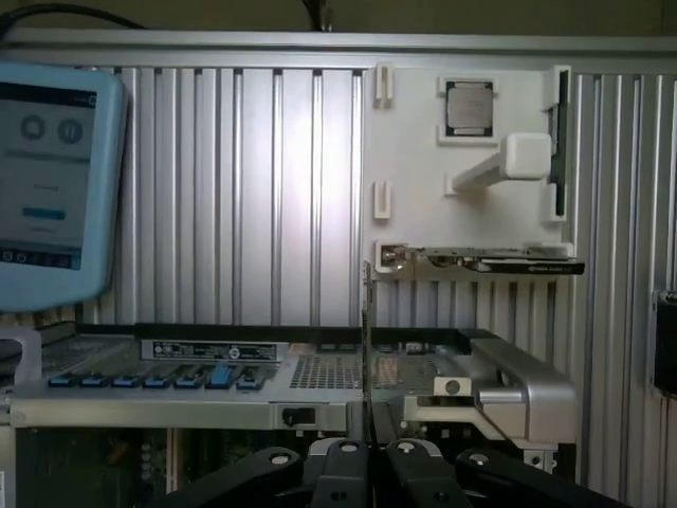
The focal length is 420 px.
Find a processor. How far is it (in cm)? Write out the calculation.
Location: (468, 109)
Opposite edges: (468, 80), (468, 137)
Size in pixels = 137 - 80 = 57 px
Physical size ≈ 5.3 cm
Distance = focal length × physical size / size in pixels = 420 × 5.3 / 57 = 39.1 cm
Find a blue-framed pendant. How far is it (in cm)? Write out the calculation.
Location: (48, 170)
Opposite edges: (62, 68), (62, 303)
Size in pixels = 303 - 68 = 235 px
Physical size ≈ 21.4 cm
Distance = focal length × physical size / size in pixels = 420 × 21.4 / 235 = 38.2 cm
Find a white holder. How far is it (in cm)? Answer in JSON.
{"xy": [413, 159], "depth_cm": 40.5}
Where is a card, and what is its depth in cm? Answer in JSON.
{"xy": [487, 261], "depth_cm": 33.8}
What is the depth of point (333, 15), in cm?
126.8
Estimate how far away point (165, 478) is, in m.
0.40
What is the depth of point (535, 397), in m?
0.25
